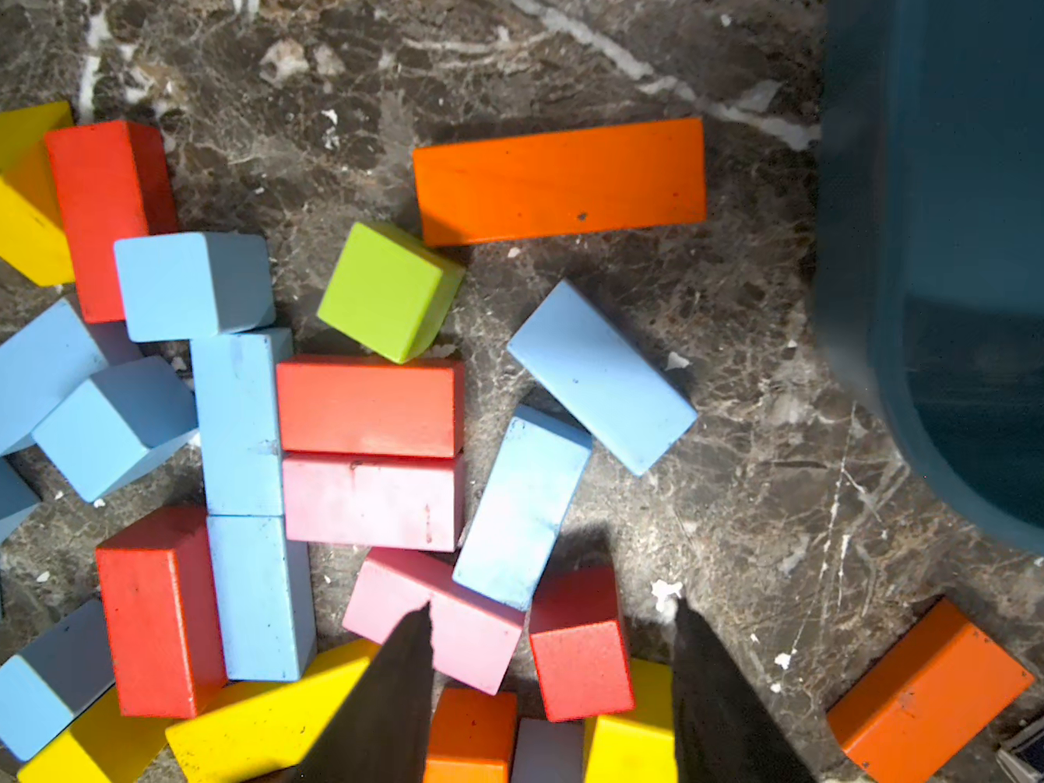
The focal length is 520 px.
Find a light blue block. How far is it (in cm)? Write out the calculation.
Pixel: (567, 346)
Edge pixels: (535, 313), (669, 447)
Apparent span = sqrt((669 - 535)**2 + (447 - 313)**2) = 190 px
True span ~ 5.9 cm
Depth = focal length * true span / apparent span = 520 * 5.9 / 190 = 16.1 cm
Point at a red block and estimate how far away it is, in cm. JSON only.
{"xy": [152, 557], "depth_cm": 17.4}
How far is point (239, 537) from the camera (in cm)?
18.6
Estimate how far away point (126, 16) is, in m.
0.177
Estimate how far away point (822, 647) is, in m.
0.190
